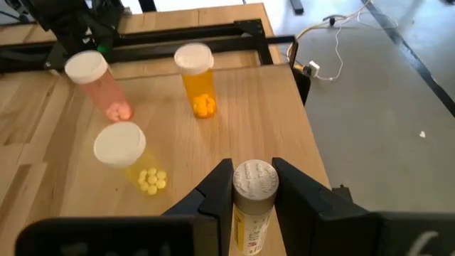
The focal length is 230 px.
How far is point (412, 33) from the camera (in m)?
1.830
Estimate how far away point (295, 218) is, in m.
0.073
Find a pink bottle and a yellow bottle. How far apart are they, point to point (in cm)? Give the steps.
Pink bottle: at (87, 71), depth ≈ 15.9 cm
Yellow bottle: at (193, 57), depth ≈ 15.9 cm
Difference in the image plane ≈ 7.4 cm
Depth difference = 15.9 − 15.9 = 0.0 cm
Distance = √(difference in the image plane² + depth difference²) = √(7.4² + 0.0²) = 7.4 cm
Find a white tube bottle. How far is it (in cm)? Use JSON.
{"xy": [254, 180], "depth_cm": 8.7}
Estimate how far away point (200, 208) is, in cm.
6.2
